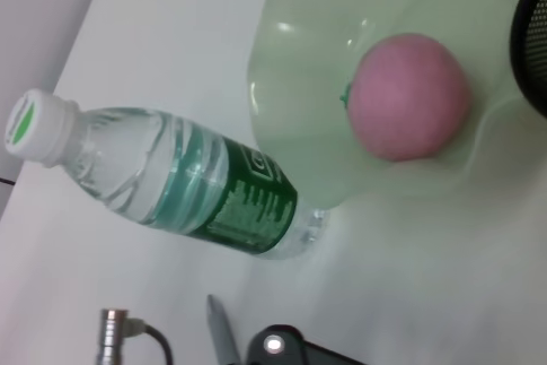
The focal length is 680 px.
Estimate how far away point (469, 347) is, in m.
0.325
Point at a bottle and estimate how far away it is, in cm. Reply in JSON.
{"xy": [166, 173], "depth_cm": 33.8}
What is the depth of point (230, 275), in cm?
45.6
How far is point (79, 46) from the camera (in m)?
0.733
